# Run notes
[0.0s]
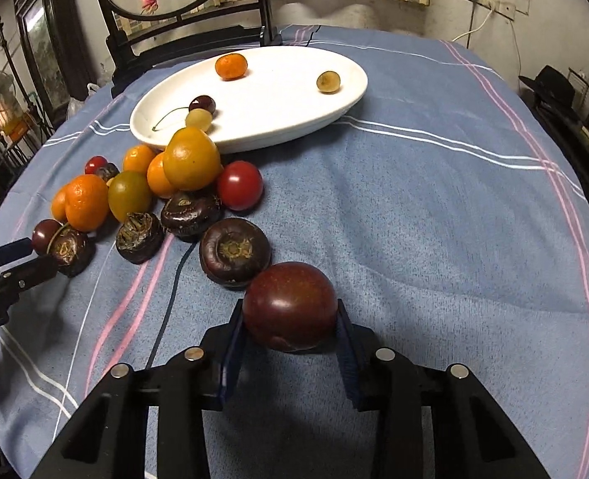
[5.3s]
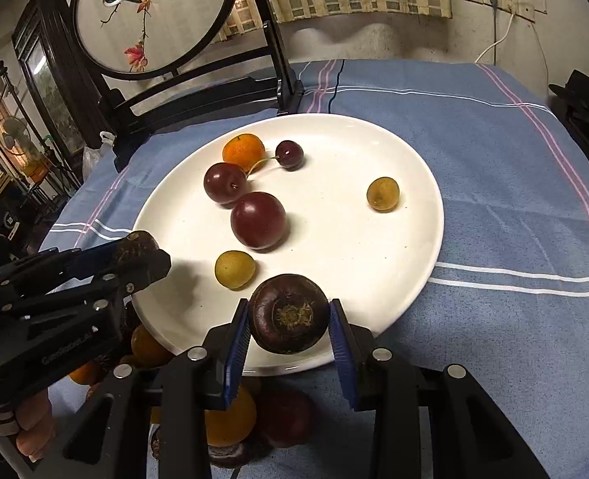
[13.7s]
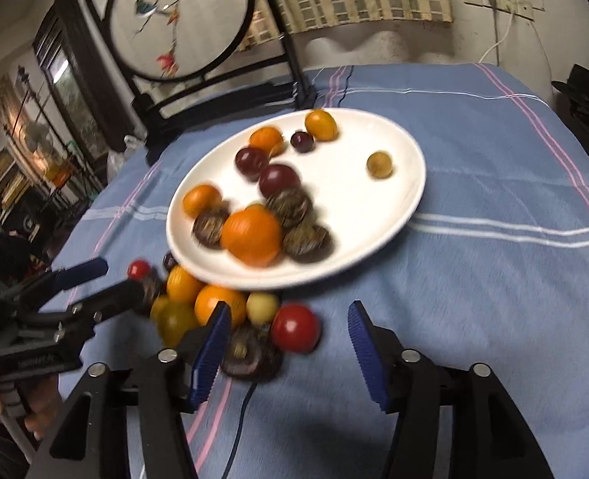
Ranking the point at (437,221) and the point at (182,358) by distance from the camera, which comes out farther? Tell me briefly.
The point at (437,221).
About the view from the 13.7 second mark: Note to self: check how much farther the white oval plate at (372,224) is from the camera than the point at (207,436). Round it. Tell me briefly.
Close to 7 centimeters.
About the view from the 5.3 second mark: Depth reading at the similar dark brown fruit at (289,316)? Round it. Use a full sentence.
The camera is 10 centimeters from the similar dark brown fruit at (289,316).
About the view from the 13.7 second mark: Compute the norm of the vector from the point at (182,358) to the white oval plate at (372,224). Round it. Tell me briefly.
That's roughly 17 centimeters.
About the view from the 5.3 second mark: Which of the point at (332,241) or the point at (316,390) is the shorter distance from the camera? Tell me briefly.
Going with the point at (316,390).
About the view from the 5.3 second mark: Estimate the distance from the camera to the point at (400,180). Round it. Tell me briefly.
The camera is 19 centimeters from the point at (400,180).
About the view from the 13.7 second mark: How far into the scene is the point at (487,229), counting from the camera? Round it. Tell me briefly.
Estimated at 17 centimeters.
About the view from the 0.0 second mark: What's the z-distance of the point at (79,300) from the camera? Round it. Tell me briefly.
14 centimeters.
